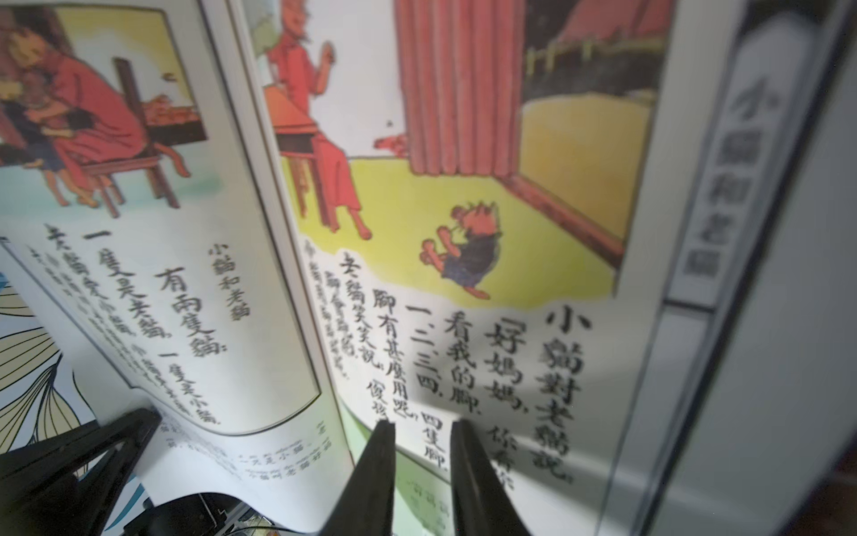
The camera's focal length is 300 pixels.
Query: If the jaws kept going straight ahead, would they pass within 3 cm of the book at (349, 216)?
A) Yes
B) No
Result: B)
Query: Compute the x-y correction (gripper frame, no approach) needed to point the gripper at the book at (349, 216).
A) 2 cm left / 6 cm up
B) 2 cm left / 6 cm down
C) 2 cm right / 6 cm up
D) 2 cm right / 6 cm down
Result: A)
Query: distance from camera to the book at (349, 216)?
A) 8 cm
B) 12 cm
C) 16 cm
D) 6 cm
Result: A)
